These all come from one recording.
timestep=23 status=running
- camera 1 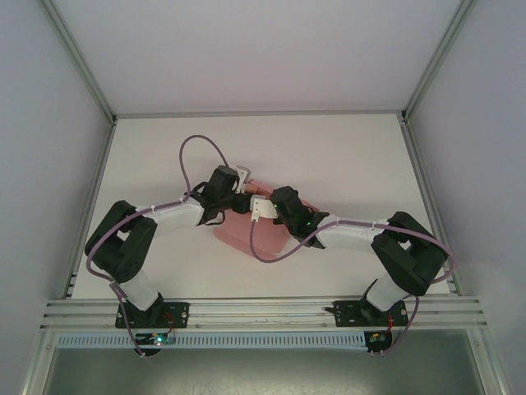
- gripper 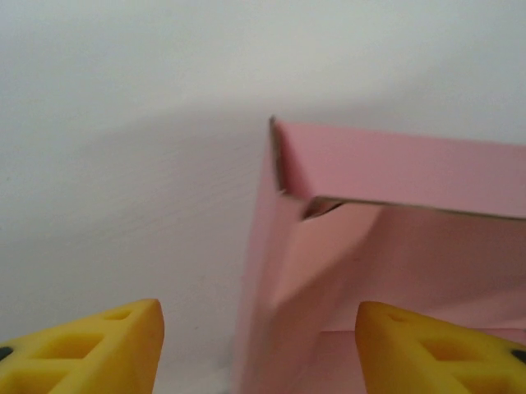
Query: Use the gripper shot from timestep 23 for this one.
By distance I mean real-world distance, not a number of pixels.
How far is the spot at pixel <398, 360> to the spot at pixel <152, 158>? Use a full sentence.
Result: Going straight from the spot at pixel <398, 360> to the spot at pixel <152, 158> covers 13.3 cm.
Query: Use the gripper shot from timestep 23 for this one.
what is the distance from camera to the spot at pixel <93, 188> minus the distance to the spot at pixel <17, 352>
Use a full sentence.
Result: Subtracting the depth of the spot at pixel <17, 352> from that of the spot at pixel <93, 188> gives 8.5 cm.
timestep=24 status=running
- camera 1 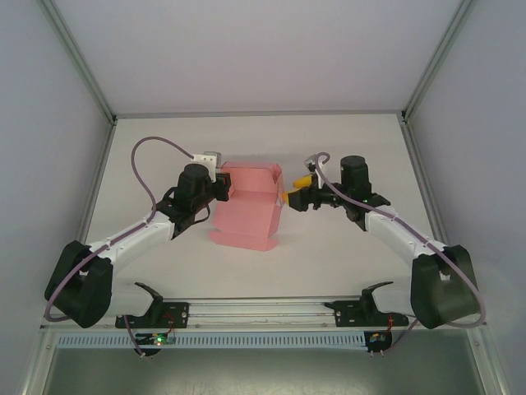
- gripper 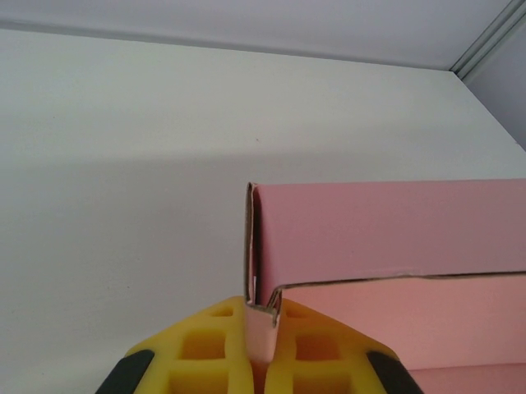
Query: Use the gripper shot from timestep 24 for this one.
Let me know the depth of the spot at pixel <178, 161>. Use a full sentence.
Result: Relative to the camera, the spot at pixel <178, 161> sits at a depth of 31.8 cm.
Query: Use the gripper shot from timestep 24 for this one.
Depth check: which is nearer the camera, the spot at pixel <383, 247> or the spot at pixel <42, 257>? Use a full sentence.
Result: Of the spot at pixel <383, 247> and the spot at pixel <42, 257>, nearest the camera position is the spot at pixel <383, 247>.
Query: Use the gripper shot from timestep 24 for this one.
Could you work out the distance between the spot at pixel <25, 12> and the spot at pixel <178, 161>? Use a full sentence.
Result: The distance of the spot at pixel <25, 12> from the spot at pixel <178, 161> is about 26.4 cm.
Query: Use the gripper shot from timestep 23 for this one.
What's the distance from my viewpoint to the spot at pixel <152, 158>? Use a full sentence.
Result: The spot at pixel <152, 158> appears at a camera distance of 15.7 cm.
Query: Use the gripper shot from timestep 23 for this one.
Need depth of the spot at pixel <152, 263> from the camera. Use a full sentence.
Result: The z-distance from the camera to the spot at pixel <152, 263> is 14.3 cm.
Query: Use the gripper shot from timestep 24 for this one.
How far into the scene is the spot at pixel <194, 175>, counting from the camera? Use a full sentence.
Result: The depth at the spot at pixel <194, 175> is 31.6 cm.
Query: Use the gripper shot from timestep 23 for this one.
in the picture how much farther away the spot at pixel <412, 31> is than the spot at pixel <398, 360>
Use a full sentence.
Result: The depth gap between the spot at pixel <398, 360> and the farther spot at pixel <412, 31> is 15.0 cm.
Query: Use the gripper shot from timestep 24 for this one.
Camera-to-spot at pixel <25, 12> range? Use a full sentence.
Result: The spot at pixel <25, 12> lies at roughly 36.7 cm from the camera.
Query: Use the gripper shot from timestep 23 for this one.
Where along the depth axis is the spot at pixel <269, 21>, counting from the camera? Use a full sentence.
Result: Along the camera's viewing axis, the spot at pixel <269, 21> is 19.7 cm out.
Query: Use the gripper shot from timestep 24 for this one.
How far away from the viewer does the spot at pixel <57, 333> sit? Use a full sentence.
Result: The camera sees the spot at pixel <57, 333> at a depth of 20.9 cm.
